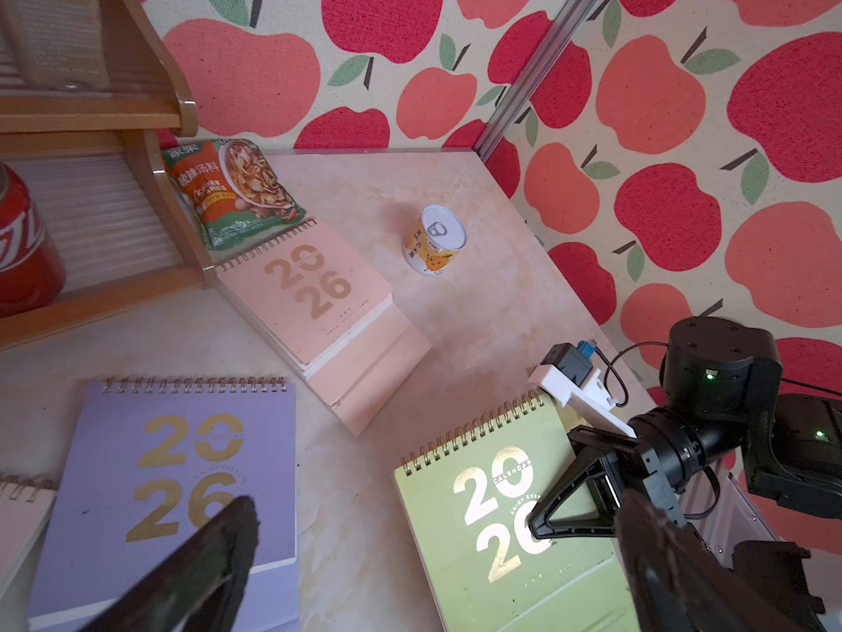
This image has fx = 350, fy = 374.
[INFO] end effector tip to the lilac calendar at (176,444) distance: 11 inches
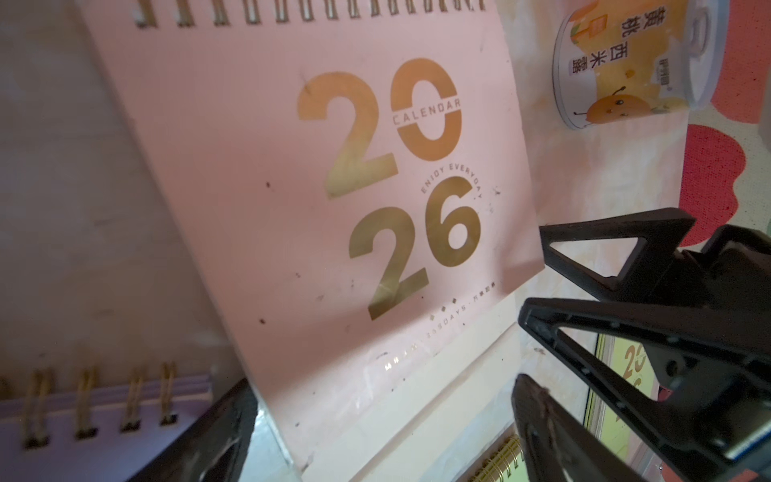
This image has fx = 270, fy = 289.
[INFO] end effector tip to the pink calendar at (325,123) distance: 3 inches
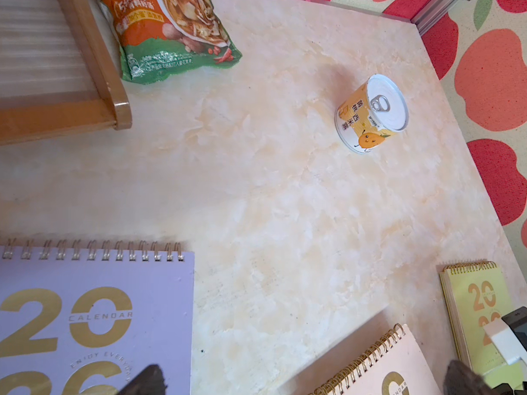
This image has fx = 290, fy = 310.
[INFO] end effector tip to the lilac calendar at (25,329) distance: 7 inches
